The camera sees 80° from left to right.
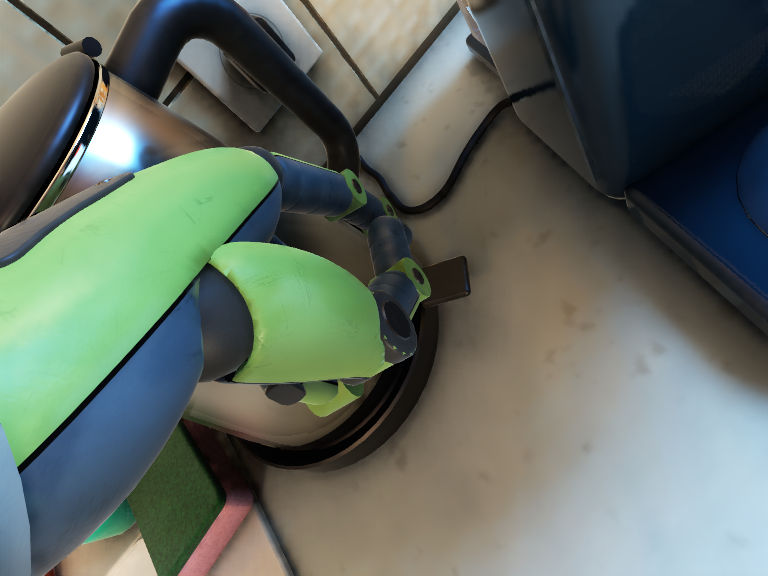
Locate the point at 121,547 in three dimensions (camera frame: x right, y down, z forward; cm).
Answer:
(-20.7, 20.5, 35.9)

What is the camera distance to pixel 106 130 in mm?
159

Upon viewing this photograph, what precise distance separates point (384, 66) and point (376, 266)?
12.11 inches

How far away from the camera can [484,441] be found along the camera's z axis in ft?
0.82

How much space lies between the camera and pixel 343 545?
27.0 cm

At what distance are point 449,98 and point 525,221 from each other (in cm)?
15.0

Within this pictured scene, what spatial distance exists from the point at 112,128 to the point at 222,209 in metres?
0.10

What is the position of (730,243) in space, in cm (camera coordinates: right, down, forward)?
(15.4, -2.0, 20.2)

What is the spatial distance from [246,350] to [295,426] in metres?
0.18

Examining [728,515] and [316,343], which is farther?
[728,515]

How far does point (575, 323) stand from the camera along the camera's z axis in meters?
0.25

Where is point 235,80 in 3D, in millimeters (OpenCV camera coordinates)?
(-110, -154, 337)

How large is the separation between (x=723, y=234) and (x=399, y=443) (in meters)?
0.20

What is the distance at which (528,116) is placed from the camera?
0.937ft

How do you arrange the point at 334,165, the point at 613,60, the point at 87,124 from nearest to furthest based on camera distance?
the point at 87,124
the point at 613,60
the point at 334,165

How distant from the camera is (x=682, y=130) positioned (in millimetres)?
219

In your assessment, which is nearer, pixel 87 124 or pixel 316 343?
pixel 316 343

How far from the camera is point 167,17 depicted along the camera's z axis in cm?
20.3

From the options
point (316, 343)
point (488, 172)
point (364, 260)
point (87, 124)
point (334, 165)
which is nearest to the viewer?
point (316, 343)

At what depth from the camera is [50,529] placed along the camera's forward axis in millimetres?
52

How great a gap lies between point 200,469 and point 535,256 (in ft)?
0.85

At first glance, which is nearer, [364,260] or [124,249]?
[124,249]

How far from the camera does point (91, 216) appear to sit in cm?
7.1
